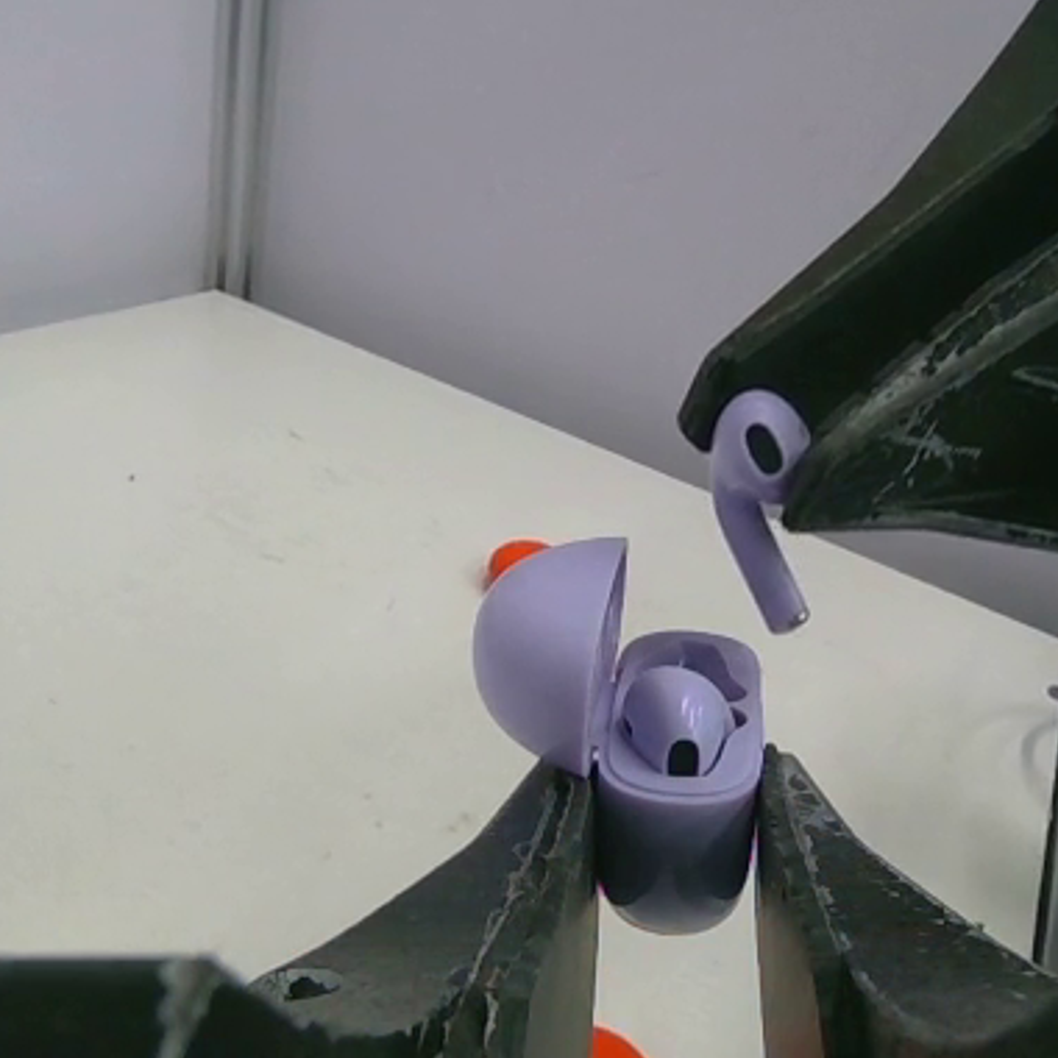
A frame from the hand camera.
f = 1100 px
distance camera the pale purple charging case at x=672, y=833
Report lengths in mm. 129
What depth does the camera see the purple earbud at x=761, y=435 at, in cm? 14.1
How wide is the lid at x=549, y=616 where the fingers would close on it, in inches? 0.7
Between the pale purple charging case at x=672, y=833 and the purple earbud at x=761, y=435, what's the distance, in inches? 2.1
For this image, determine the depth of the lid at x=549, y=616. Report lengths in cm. 13.0
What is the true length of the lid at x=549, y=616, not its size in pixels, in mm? 26
